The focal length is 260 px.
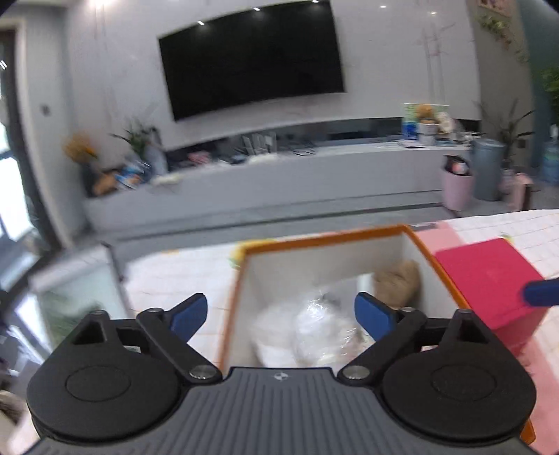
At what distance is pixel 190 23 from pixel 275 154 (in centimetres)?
117.8

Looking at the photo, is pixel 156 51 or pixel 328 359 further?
pixel 156 51

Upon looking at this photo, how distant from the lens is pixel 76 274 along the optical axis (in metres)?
0.245

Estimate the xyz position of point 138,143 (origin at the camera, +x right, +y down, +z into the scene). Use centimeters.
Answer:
(-104.4, -65.5, 163.2)

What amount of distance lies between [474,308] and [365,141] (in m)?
1.724

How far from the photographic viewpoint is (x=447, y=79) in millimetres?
1378

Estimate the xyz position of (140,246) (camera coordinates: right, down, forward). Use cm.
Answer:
(-91.8, 8.5, 153.2)

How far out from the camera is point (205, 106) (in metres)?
1.557

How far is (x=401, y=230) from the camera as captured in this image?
1.017ft

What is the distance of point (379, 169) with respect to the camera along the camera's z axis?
1536mm

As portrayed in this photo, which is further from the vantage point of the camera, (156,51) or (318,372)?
(156,51)

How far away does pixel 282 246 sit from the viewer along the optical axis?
32.7cm

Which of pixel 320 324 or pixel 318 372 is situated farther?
pixel 320 324

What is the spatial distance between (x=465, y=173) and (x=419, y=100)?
70.8 cm

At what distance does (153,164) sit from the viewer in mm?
1785

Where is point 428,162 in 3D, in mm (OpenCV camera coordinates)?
(969, -462, 1473)

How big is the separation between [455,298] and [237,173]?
155.3cm

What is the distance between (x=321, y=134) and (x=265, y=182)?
0.534 meters

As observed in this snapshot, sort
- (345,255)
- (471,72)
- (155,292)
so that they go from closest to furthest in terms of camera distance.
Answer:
(345,255), (155,292), (471,72)

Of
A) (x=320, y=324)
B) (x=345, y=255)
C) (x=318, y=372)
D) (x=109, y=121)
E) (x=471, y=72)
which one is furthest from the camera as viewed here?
(x=109, y=121)

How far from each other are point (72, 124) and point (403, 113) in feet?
9.086

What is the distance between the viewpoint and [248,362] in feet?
0.832

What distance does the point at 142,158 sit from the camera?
1673 mm
